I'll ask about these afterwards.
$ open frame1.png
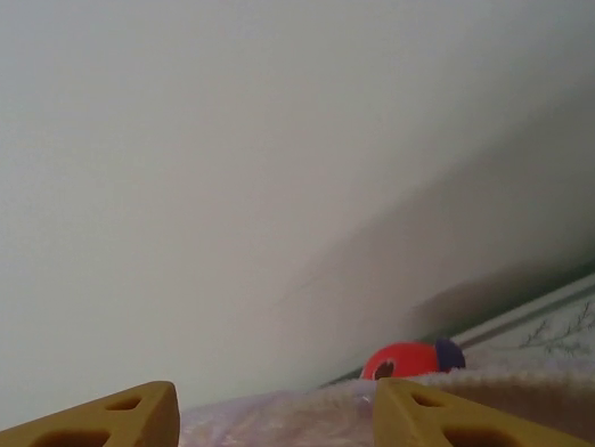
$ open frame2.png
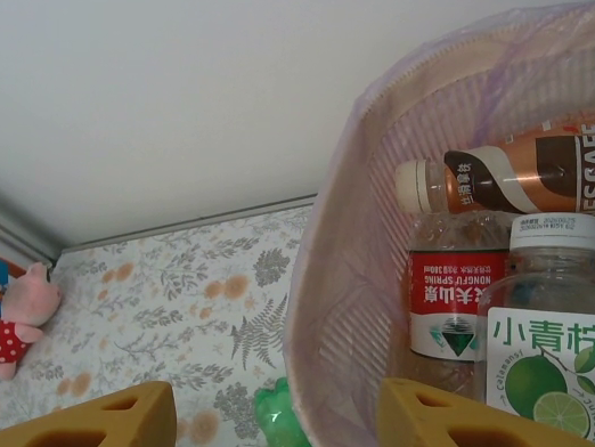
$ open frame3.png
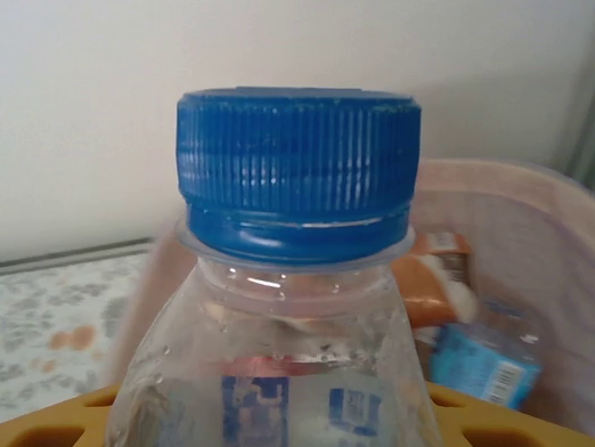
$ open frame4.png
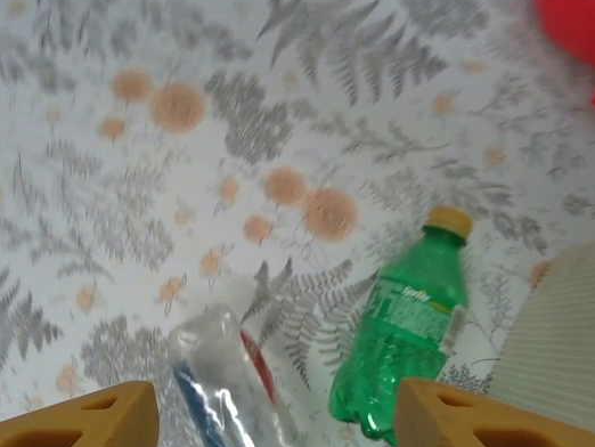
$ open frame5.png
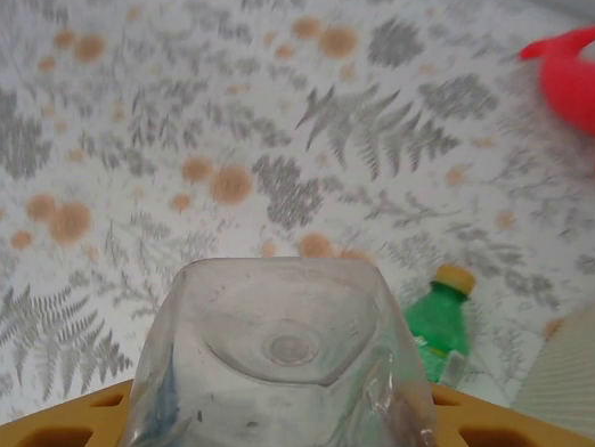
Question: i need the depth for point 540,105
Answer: 43.9 centimeters

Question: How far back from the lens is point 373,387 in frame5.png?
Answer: 7.0 centimeters

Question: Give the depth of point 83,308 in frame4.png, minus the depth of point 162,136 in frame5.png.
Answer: -15.6 centimeters

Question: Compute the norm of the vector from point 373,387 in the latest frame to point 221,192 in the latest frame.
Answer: 39.0 centimeters

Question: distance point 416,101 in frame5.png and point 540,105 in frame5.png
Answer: 11.3 centimeters

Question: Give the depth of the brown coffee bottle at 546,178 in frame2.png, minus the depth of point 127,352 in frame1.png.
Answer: -29.1 centimeters

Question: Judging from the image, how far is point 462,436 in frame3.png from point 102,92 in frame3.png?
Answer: 53.1 centimeters

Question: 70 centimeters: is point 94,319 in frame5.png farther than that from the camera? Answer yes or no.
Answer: No

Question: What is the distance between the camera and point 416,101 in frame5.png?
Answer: 45.5 centimeters

